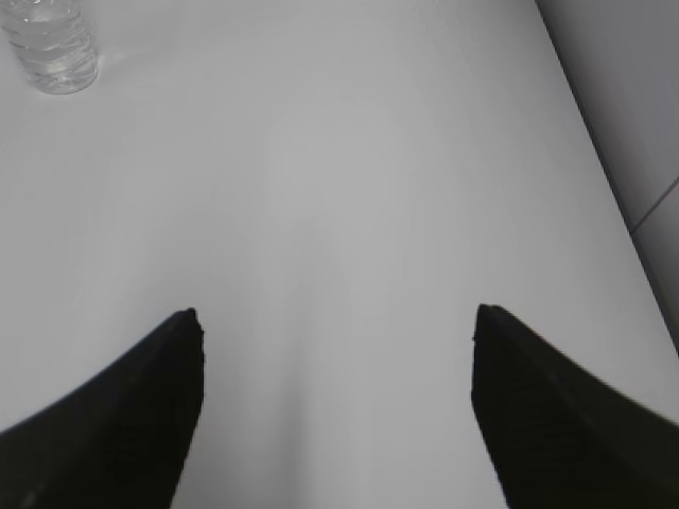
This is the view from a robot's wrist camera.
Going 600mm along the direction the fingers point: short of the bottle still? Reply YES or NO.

NO

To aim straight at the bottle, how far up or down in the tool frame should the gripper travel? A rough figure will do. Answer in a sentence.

In the wrist camera image, the vertical offset of the bottle from the gripper's pointing line is 46mm up.

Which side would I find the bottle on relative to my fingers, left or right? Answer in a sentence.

Compared with the jaws, the bottle is off to the left.

